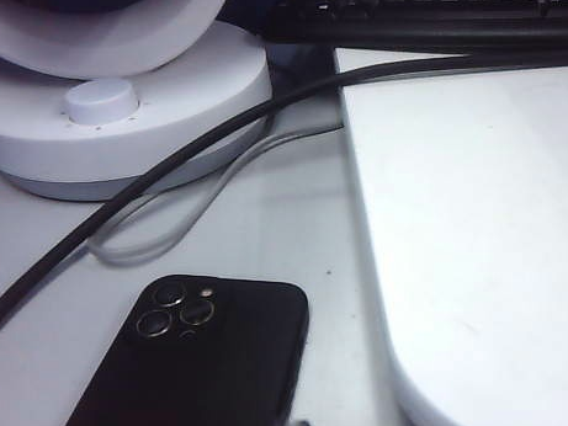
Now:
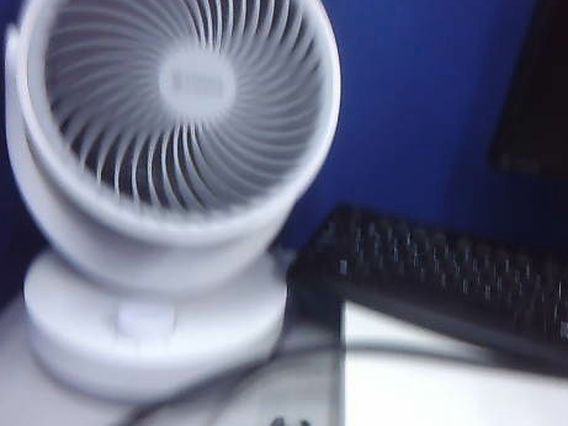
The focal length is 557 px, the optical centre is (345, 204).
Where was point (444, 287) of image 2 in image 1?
[448, 1]
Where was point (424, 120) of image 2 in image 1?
out of view
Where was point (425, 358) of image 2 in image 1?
[439, 76]
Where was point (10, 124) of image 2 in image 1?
out of view
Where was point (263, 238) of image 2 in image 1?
out of view
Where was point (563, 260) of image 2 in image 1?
out of view
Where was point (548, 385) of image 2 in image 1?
out of view
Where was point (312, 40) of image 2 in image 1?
out of view
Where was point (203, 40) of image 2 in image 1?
out of view
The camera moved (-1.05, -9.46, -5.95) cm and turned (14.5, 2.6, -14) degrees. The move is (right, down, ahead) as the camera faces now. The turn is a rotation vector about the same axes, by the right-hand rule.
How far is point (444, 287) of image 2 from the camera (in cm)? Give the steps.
In image 1: (448, 1)
Lens distortion: small
With the camera's turn undone = (448, 1) rotated by (-14.5, -2.6, 14) degrees = (444, 175)
Shift in y = 175 - 287 = -112 px
Pixels from centre = 175 - 204 = -29 px
Depth = (focal length * move down - pixels from centre * move ahead) / shift = (557 * (-9.46) - (-29) * (-5.95)) / (-112) = (-5269.22 - 172.55) / (-112) = -5441.77 / (-112) = 48.6 cm
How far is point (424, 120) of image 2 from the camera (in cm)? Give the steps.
In image 1: out of view, so can't triangulate
Estimated depth ≈ 59.1 cm
